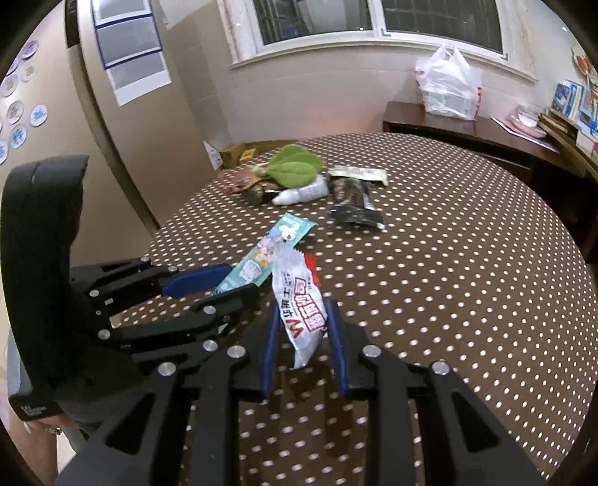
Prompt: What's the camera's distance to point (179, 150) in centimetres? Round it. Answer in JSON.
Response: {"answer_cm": 84}

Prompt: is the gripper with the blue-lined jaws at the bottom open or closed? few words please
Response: partly open

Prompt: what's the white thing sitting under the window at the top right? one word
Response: bag

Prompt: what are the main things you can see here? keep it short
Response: round table, small packets, white tube, fridge, plastic bag, window, gripper

